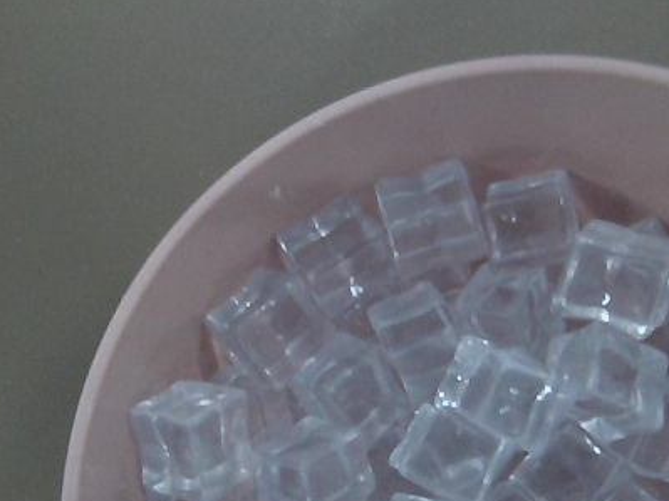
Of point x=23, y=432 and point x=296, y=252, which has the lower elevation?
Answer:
point x=23, y=432
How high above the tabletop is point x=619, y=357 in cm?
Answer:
6.2
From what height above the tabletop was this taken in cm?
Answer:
26.0
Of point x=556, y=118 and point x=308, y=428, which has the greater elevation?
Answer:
point x=556, y=118
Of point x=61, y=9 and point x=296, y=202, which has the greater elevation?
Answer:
point x=296, y=202
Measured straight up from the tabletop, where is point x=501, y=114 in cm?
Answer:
7.9
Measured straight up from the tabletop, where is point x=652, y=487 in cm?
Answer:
4.5
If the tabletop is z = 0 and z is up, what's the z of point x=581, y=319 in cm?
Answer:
5.7
